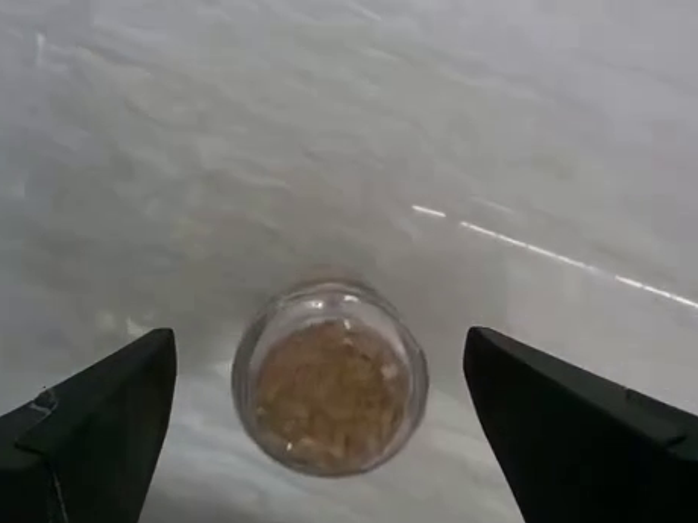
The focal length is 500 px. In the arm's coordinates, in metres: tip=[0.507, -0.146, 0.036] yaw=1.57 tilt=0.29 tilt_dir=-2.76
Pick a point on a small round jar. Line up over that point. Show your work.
Small round jar: pixel (331, 390)
Spot straight below the gripper: (334, 348)
Gap right in the image ~ 0.000 m
Gap up in the image ~ -0.010 m
Image right, in the arm's axes = (cos(yaw), sin(yaw)) = (cos(1.57), sin(1.57)) = (0.001, 1.000)
Image up, in the arm's axes = (-sin(yaw), cos(yaw)) = (-1.000, 0.001)
Move = gap right * image right + gap up * image up = 0.000 * (0.001, 1.000) + (-0.010) * (-1.000, 0.001) = (0.010, 0.000) m
Target = tip + move = (0.507, -0.146) + (0.010, 0.000) = (0.517, -0.146) m
Length of the move = sqrt(0.010**2 + 0.000**2) = 0.010 m
Lined up before the move (within 0.02 m)? 0.010 < 0.02, so yes
